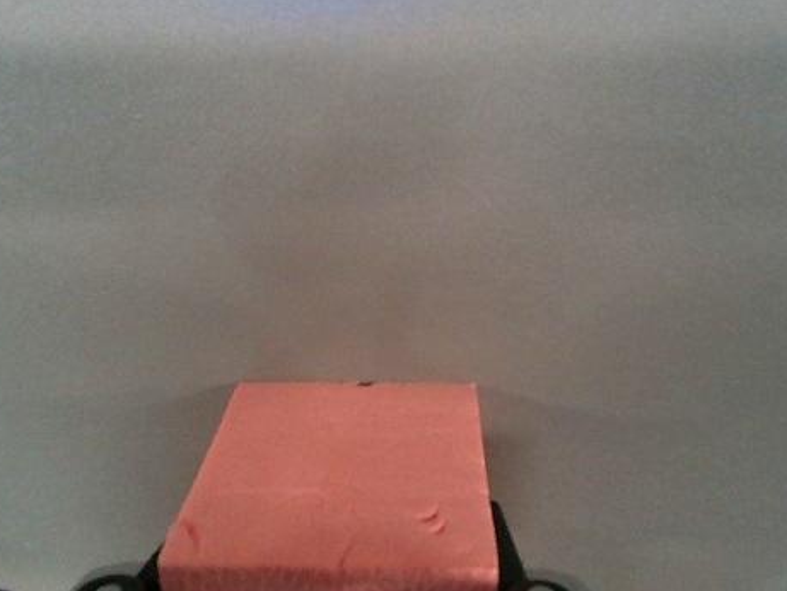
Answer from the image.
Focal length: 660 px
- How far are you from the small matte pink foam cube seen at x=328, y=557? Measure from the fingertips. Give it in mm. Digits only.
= 52
